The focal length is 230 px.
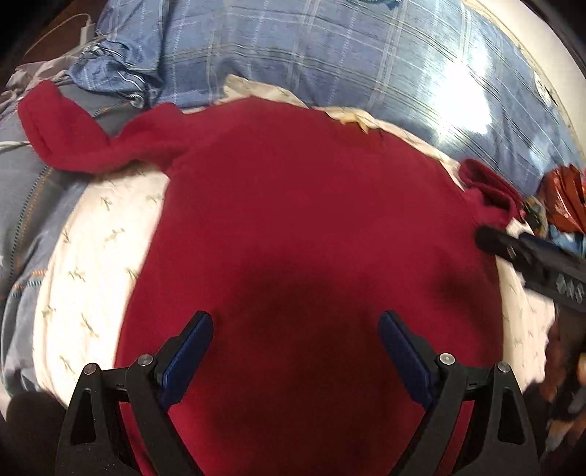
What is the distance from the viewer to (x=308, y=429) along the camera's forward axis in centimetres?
10.4

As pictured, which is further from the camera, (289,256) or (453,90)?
(453,90)

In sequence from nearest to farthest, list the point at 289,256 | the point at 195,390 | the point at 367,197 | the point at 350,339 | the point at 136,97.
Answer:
1. the point at 195,390
2. the point at 350,339
3. the point at 289,256
4. the point at 367,197
5. the point at 136,97

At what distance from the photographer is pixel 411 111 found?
31.2 cm

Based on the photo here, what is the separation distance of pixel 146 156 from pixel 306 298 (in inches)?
8.41

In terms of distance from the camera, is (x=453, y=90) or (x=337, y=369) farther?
(x=453, y=90)

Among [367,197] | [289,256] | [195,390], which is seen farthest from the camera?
[367,197]

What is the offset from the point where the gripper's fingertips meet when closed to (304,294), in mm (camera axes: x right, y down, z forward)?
(7, -4, 18)

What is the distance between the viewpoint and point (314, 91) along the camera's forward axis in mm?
311

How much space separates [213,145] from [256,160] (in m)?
0.05

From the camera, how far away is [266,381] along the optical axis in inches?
4.61

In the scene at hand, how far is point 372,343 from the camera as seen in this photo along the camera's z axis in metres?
0.14

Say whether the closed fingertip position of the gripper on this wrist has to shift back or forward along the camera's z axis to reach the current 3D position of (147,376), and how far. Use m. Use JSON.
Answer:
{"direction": "back", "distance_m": 0.074}

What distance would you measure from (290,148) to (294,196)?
68mm

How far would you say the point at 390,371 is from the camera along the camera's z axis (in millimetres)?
128

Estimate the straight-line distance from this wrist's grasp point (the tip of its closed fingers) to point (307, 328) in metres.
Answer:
0.02

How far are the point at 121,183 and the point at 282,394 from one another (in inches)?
10.62

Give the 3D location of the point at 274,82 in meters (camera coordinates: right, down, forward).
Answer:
(-0.033, -0.273, 0.299)

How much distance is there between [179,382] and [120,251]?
0.15m

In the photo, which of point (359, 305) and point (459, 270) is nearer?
point (359, 305)

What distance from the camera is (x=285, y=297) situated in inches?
5.74

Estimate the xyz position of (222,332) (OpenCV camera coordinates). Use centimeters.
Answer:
(-4.4, 5.2, 12.9)

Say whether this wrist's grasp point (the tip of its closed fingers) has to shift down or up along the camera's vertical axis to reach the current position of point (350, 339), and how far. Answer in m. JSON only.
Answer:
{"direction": "down", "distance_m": 0.025}

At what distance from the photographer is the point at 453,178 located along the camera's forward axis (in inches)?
10.73

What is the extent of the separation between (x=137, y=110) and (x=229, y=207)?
319mm

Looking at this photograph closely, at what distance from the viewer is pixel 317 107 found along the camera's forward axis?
12.90 inches

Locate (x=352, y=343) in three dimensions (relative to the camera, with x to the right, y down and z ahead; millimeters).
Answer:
(38, 62, 136)
